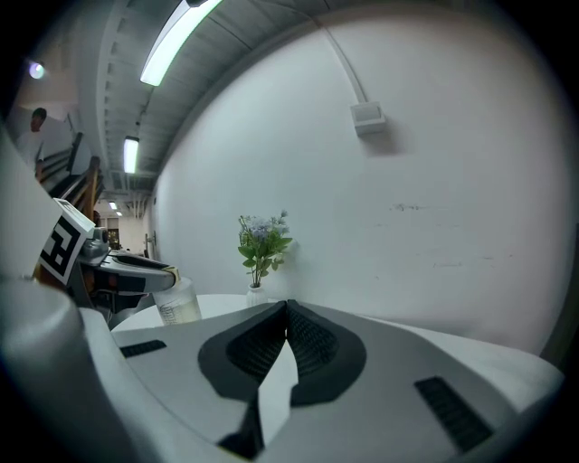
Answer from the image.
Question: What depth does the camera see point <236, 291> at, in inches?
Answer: 25.1 in

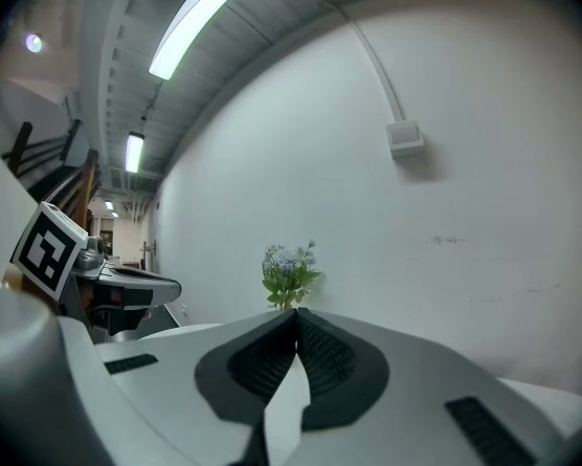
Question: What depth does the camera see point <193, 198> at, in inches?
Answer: 46.7 in

